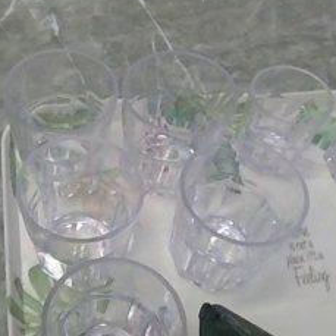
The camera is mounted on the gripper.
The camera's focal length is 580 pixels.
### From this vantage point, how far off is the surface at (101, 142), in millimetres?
507 millimetres

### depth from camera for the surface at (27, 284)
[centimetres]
42.0 centimetres

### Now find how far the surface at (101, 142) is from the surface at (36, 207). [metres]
0.087 metres

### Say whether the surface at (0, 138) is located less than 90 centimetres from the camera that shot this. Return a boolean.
True

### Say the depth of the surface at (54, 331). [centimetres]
39.4 centimetres

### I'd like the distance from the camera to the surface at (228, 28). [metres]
0.633 metres

